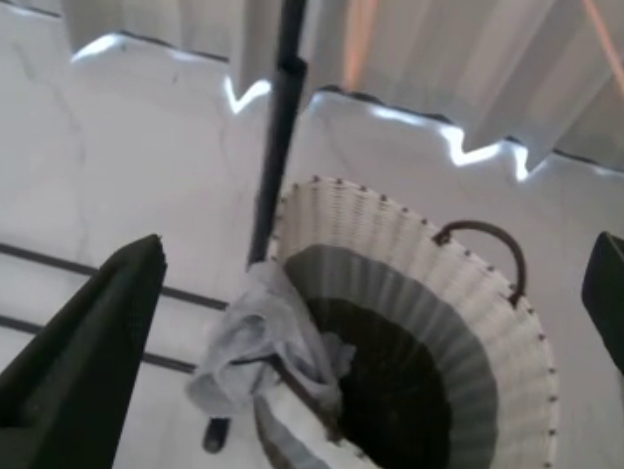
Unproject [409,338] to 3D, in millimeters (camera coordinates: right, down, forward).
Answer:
(176, 188, 1013)

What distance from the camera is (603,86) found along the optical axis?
4.006 ft

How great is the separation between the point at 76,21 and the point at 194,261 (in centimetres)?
65.0

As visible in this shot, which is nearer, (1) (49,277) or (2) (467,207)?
(1) (49,277)

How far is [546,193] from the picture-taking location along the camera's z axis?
1.46 metres

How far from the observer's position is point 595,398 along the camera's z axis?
119.3cm

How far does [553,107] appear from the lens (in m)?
1.35

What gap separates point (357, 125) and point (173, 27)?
1.672ft

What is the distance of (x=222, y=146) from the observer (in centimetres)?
136.8

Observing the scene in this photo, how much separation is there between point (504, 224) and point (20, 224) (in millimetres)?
1092

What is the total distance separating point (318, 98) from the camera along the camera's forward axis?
4.834 feet

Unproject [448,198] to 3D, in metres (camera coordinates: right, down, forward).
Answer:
(0.335, -0.087, 1.401)

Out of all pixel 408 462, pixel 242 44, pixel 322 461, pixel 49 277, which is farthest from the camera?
pixel 242 44

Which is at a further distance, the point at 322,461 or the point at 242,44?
the point at 242,44

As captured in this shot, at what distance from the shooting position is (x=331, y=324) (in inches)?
42.20

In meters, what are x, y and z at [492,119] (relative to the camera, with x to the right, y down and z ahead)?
(0.444, -0.282, 1.406)

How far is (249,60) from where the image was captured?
1.35m

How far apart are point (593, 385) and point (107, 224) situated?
1107 millimetres

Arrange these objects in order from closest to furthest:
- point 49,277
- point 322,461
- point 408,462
point 322,461
point 408,462
point 49,277

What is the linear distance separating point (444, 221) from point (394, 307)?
455 mm

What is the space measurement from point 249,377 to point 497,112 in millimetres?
1032

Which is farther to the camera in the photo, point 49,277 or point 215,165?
point 215,165

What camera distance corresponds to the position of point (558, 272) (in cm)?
134.6
